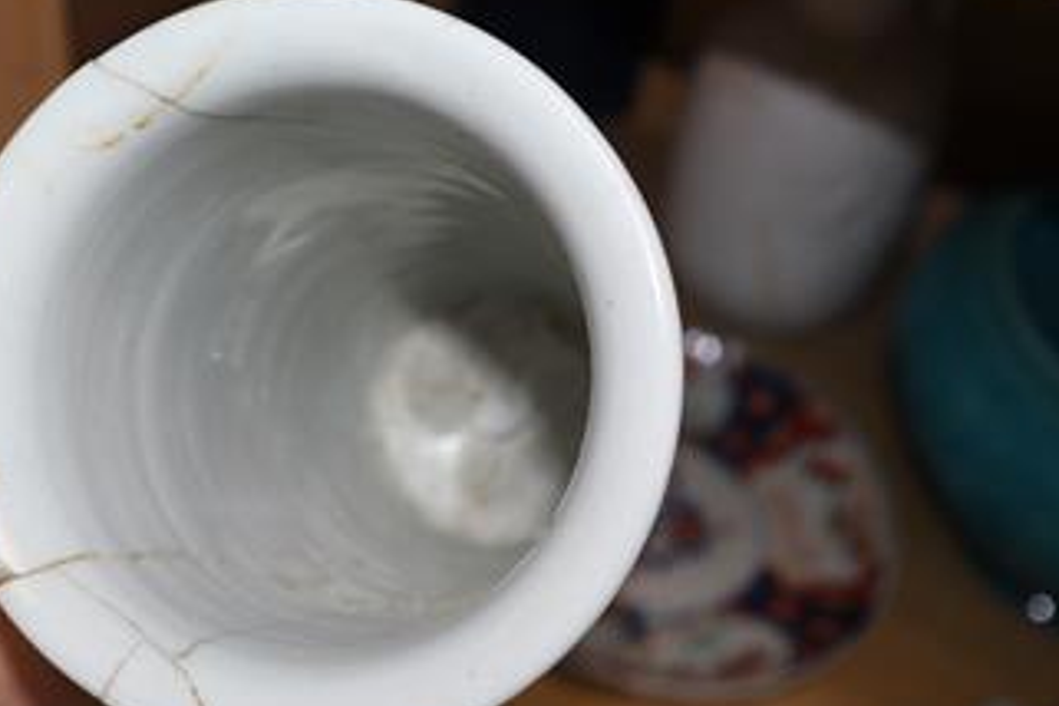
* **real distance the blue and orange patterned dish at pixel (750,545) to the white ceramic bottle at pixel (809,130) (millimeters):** 173
